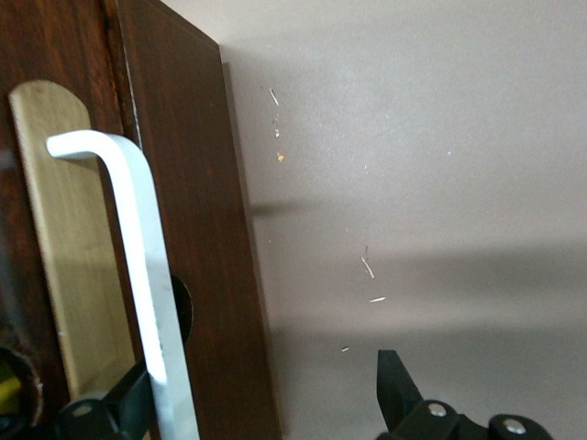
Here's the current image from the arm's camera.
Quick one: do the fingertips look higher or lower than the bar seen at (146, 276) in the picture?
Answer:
lower
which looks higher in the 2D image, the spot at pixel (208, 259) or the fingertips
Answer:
the spot at pixel (208, 259)
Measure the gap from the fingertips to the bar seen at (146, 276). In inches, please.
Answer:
2.9 in
